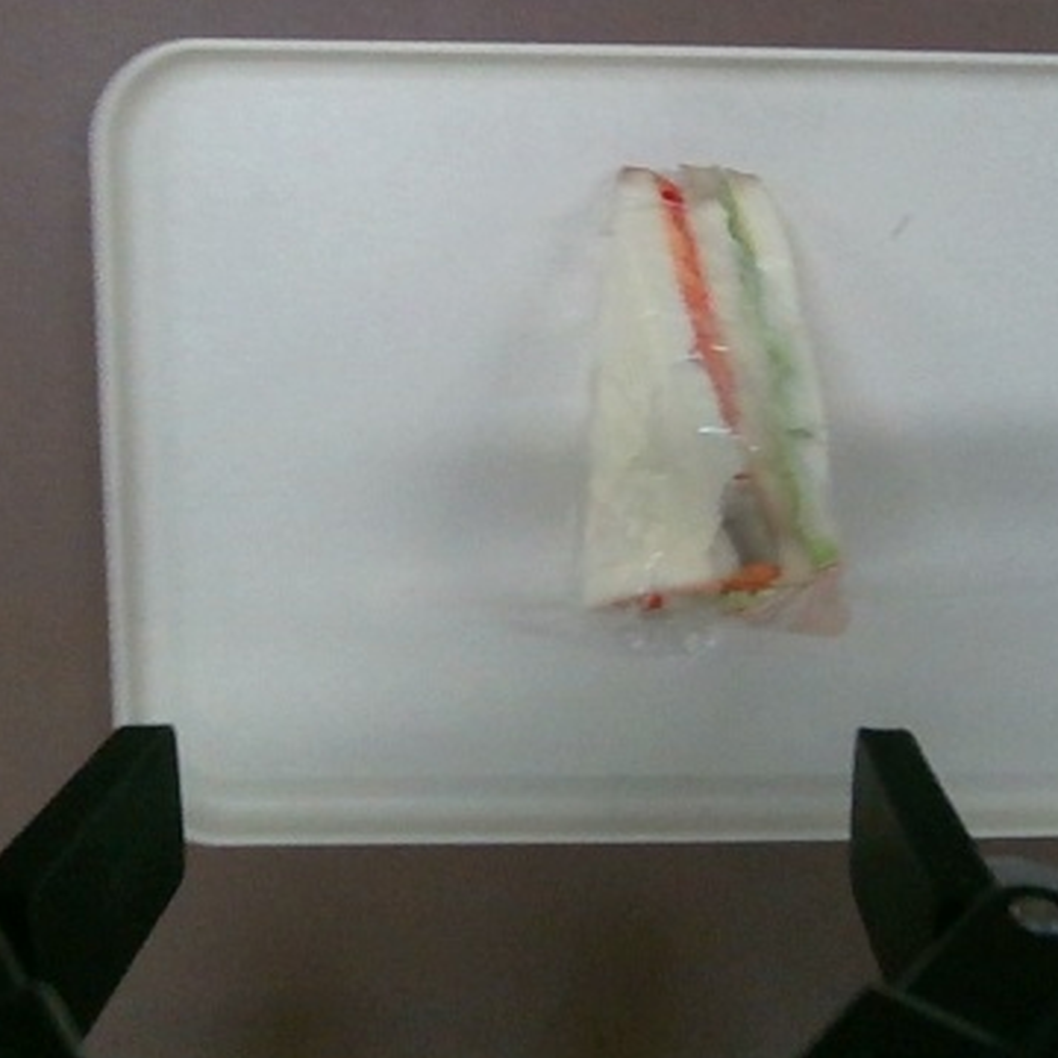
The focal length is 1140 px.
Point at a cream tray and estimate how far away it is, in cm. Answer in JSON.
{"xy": [310, 392], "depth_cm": 37.7}
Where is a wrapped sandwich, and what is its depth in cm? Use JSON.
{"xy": [706, 409], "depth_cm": 36.2}
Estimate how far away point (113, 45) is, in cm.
36.5
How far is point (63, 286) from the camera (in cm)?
37.3
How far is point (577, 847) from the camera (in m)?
0.40
